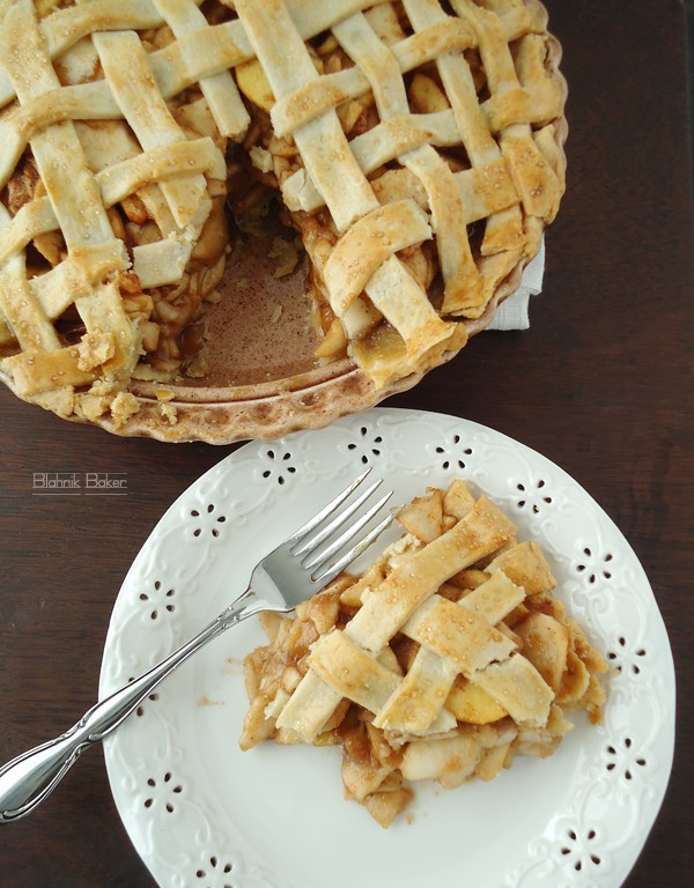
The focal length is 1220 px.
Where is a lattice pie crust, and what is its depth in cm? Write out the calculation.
Location: (428, 660)
Edges: (241, 740), (560, 605)
Size in the image = √((560 − 241)² + (740 − 605)²) = 346 px
Real size ≈ 12.1 cm
Distance = focal length × real size ÷ size in the image = 1220 × 12.1 ÷ 346 = 42.7 cm
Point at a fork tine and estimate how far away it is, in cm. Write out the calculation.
Location: (345, 534)
Edges: (304, 569), (391, 490)
Size in the image = √((391 − 304)² + (569 − 490)²) = 118 px
Real size ≈ 4.4 cm
Distance = focal length × real size ÷ size in the image = 1220 × 4.4 ÷ 118 = 45.5 cm
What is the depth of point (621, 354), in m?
0.495
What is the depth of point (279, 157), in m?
0.450
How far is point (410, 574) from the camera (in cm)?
43.0
